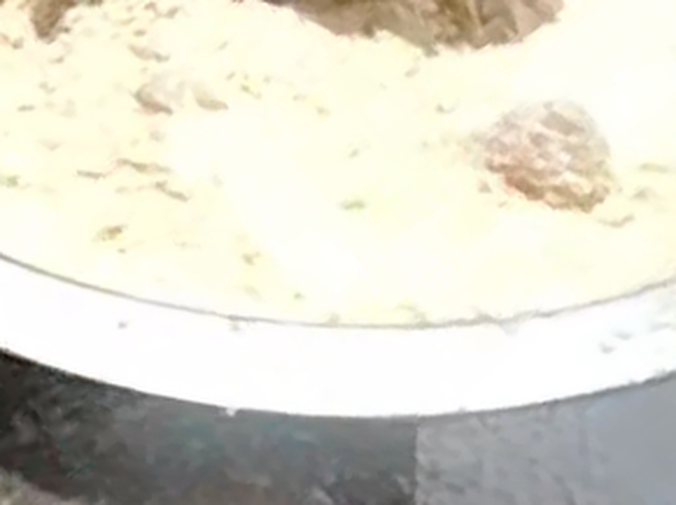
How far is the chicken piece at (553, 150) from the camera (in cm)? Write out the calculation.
Opposite edges: (479, 154), (610, 154)
Real span ≈ 2.9 cm
Span in the image = 610 - 479 = 131 px
Focal length ≈ 1400 px
Distance = focal length * real span / span in the image = 1400 * 2.9 / 131 = 31.0 cm
